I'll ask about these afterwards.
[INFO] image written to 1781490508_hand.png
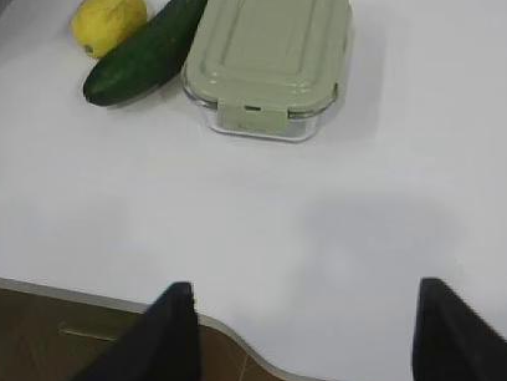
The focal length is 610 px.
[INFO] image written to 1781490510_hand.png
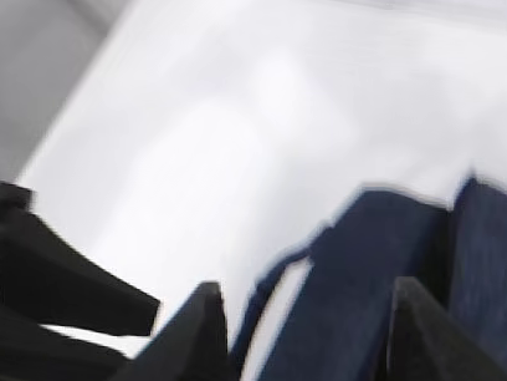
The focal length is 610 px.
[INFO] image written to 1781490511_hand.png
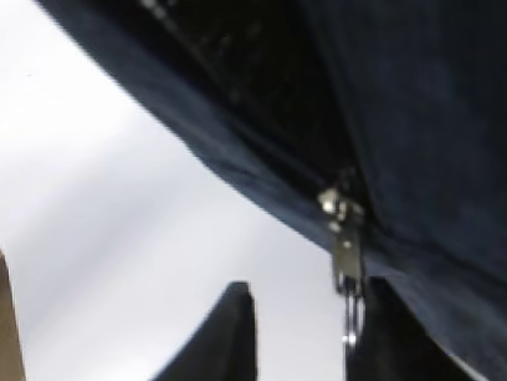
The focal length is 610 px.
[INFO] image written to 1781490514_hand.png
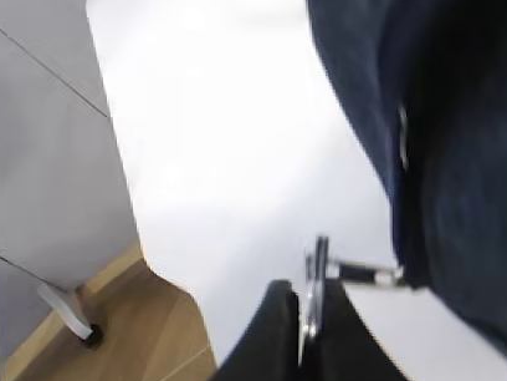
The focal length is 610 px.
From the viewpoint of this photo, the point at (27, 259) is 154.5 centimeters away.
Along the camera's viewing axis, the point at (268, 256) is 31.1 centimeters out.
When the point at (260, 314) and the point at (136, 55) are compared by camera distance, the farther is the point at (136, 55).
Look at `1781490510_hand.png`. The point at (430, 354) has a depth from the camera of 8.7 centimeters.
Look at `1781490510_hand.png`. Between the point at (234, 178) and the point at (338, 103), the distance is 11.7 centimeters.
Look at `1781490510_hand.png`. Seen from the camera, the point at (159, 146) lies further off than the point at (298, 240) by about 12.0 centimeters.
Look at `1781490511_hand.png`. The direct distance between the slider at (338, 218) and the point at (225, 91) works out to 3.1 centimeters.
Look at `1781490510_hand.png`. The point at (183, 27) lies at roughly 63.8 centimeters from the camera.
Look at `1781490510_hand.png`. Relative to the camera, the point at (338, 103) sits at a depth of 50.8 centimeters.
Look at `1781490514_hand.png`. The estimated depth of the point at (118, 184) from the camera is 150.1 centimeters.
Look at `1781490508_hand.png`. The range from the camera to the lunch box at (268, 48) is 41.4 centimeters.
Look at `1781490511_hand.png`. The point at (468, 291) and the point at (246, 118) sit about 4.2 centimeters from each other.
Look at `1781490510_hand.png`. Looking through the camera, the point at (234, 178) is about 55.3 centimeters away.
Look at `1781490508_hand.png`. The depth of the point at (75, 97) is 47.3 centimeters.
